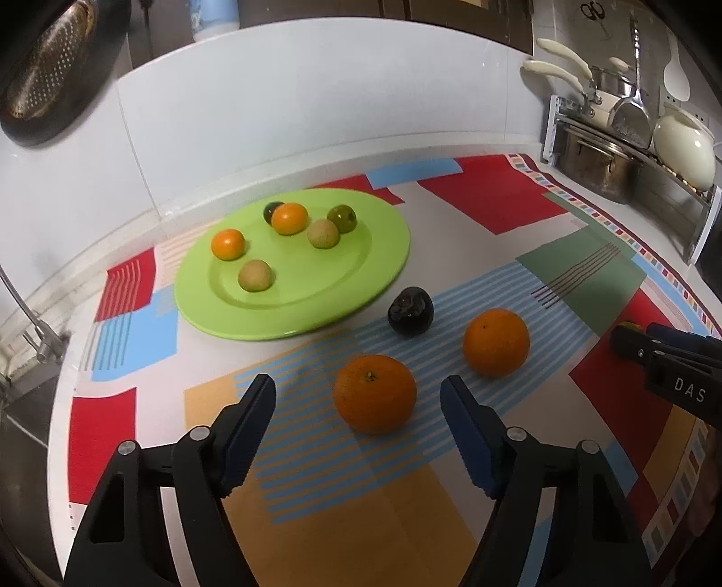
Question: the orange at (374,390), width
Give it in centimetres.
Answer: Around 4.0 centimeters.

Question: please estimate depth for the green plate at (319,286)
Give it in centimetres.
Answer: Around 21.2 centimeters.

